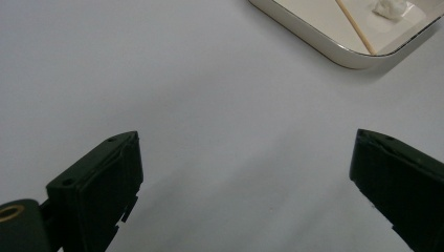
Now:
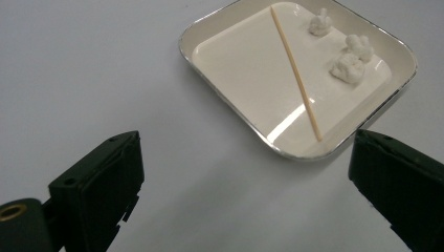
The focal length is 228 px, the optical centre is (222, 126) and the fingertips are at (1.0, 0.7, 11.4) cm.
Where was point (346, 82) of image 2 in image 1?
[388, 18]
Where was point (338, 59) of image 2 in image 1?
out of view
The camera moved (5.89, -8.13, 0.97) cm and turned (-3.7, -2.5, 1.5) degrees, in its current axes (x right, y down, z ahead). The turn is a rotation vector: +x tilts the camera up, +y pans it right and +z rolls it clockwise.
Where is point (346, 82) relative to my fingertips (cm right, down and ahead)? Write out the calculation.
Match in image 1: (388, 18)
Lens distortion: small
Corrected for the turn = (388, 18) rotated by (3.7, 2.5, -1.5) degrees = (407, -10)
Disparity in y = -10 - 82 = -92 px
Pixels from centre = -10 - 126 = -136 px
Depth = (focal length * move down - pixels from centre * move ahead) / disparity = (228 * (-8.13) - (-136) * 0.97) / (-92) = (-1853.64 - (-131.92)) / (-92) = -1721.72 / (-92) = 18.7 cm
Right of the camera = (x - centre x) * depth / focal length = (346 - 222) * 18.7 / 228 = 10.2 cm
Down from the camera = (y - centre y) * depth / focal length = (82 - 126) * 18.7 / 228 = -3.6 cm
From the fingertips = (right, down, depth) - fingertips = (10.2, -3.6, 18.7) - (1.0, 0.7, 11.4) = (9.2, -4.3, 7.3) cm
Between the fingers? no
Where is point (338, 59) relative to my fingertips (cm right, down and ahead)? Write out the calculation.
Match in image 1: out of view, so can't triangulate
Depth ~ 18.4 cm
Right of the camera = (x - centre x) * depth / focal length = (338 - 222) * 18.4 / 228 = 9.4 cm
Down from the camera = (y - centre y) * depth / focal length = (59 - 126) * 18.4 / 228 = -5.4 cm
From the fingertips = (right, down, depth) - fingertips = (9.4, -5.4, 18.4) - (1.0, 0.7, 11.4) = (8.4, -6.1, 7.0) cm
Between the fingers? no
